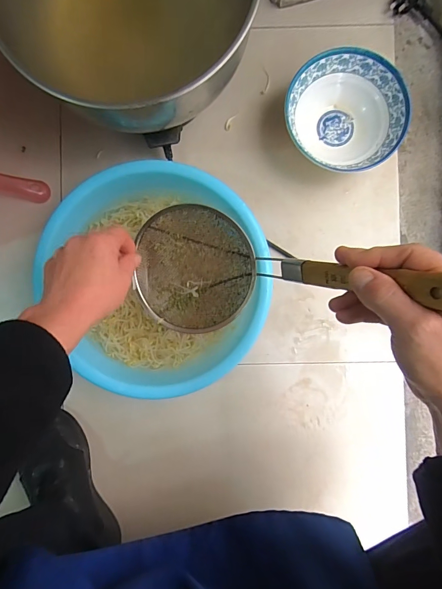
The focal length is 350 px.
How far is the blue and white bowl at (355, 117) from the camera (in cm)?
59.1
